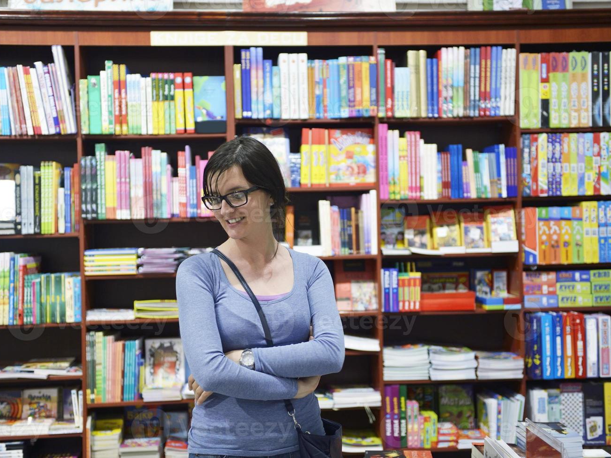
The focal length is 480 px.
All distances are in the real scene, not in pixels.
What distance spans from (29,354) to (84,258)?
80 cm

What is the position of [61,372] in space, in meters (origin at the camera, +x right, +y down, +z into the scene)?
(-1.34, 0.79, 2.63)

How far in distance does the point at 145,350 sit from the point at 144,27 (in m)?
1.81

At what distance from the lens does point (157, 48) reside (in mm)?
2924

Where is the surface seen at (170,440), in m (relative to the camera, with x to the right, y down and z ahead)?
(-0.76, 1.19, 2.70)

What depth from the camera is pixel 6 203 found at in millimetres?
2668

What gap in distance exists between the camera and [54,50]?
2572mm

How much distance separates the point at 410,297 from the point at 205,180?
1.70 m

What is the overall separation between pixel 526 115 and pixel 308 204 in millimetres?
1366

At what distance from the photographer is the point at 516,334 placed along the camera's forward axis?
279cm

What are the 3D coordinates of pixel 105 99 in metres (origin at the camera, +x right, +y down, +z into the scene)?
(-1.09, -0.71, 2.62)

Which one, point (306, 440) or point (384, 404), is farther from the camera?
point (384, 404)

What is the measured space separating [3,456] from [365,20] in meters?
3.06

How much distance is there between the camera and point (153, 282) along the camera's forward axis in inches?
116

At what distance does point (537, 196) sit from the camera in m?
2.77

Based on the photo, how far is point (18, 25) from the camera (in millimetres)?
2600

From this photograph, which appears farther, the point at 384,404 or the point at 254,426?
the point at 384,404

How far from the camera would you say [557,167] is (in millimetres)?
2758

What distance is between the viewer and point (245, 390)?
4.00 feet

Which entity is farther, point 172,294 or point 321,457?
point 172,294

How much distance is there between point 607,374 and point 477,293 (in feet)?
2.72
